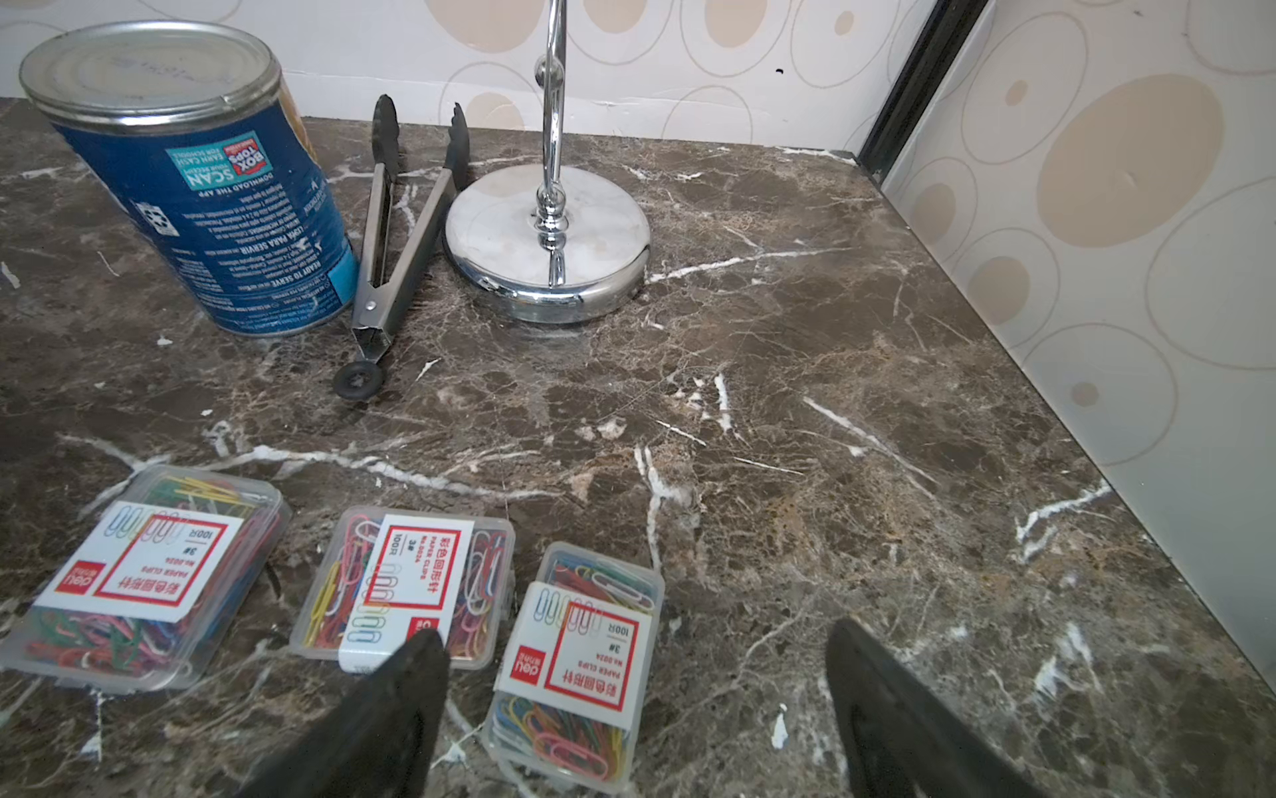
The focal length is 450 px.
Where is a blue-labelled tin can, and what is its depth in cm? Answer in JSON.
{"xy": [166, 101], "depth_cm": 17.2}
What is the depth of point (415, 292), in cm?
28.5
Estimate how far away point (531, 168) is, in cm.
33.9
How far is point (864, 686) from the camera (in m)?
0.079
